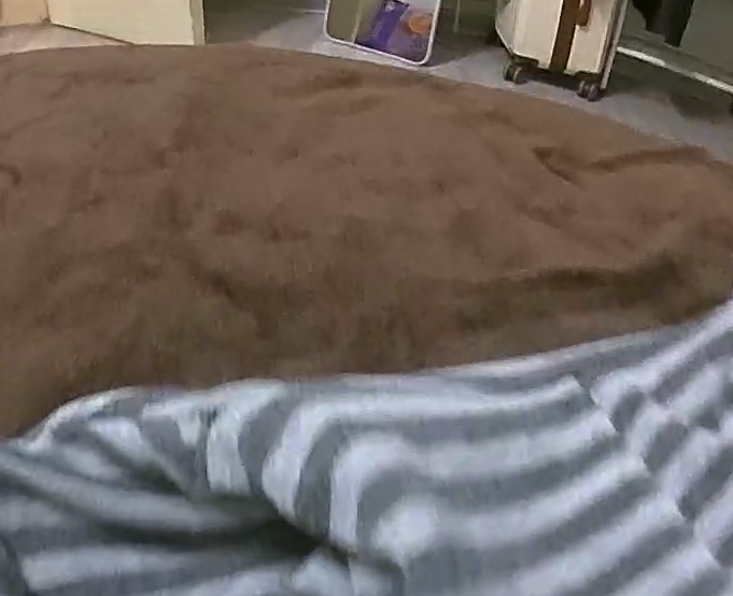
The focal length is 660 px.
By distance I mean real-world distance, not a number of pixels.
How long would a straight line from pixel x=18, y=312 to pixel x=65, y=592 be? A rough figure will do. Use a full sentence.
The estimated distance from pixel x=65, y=592 to pixel x=18, y=312 is 0.13 meters.
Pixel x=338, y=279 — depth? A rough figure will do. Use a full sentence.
The camera is separated from pixel x=338, y=279 by 0.27 meters.
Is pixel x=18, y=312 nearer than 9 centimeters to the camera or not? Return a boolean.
False
